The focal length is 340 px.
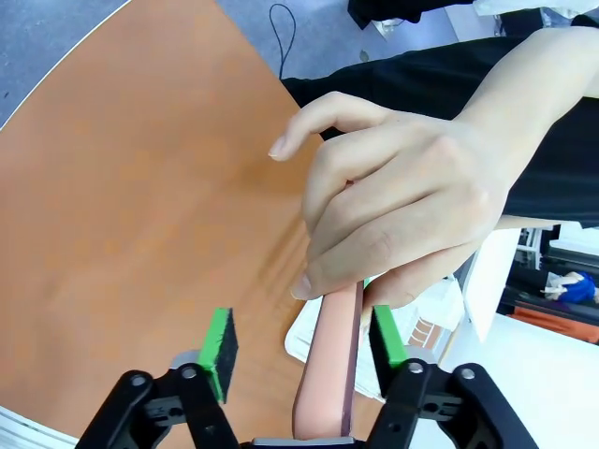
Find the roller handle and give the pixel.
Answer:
(328, 388)

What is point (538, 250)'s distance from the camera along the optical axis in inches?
126.62

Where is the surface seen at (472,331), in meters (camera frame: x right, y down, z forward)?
(0.912, 0.533, 1.570)

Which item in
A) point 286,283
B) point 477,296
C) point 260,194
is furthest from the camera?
point 477,296

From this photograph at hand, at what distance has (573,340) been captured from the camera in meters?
1.239

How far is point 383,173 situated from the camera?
0.532 ft

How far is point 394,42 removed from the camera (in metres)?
1.991

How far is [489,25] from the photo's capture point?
2.661 m

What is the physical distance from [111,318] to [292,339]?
0.306 meters

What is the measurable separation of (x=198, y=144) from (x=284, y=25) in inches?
51.41

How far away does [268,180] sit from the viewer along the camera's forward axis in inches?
19.26

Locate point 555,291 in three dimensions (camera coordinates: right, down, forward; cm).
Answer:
(267.7, 63.9, 278.2)

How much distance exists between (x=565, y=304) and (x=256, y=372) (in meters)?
3.633

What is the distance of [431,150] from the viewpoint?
153 millimetres

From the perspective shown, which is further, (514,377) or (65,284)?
(514,377)

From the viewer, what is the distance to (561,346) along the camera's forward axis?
126.2 cm

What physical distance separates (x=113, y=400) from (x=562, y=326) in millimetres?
2298

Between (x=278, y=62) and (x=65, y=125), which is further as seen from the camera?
(x=278, y=62)
